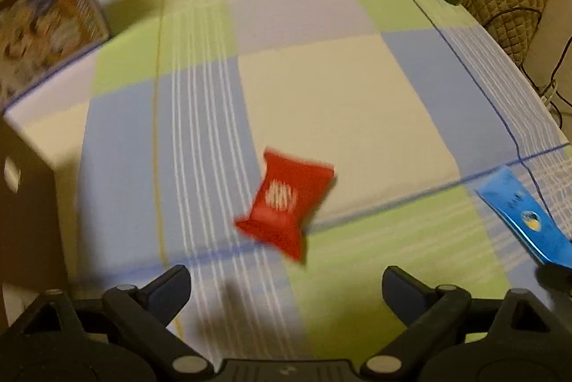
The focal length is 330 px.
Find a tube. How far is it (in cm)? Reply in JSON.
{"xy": [526, 219], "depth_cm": 20.7}
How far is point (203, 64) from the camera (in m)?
0.281
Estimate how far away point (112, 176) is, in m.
0.231
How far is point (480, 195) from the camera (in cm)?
22.5
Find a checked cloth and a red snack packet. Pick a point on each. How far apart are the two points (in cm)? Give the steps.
Checked cloth: pixel (317, 92), depth ≈ 26.5 cm
Red snack packet: pixel (286, 202), depth ≈ 19.6 cm
Difference across the image ≈ 9.1 cm
Depth difference = 26.5 − 19.6 = 6.9 cm
Total distance = √(difference across the image² + depth difference²) = √(9.1² + 6.9²) = 11.4 cm
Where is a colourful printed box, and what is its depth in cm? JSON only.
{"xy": [29, 9], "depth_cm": 20.7}
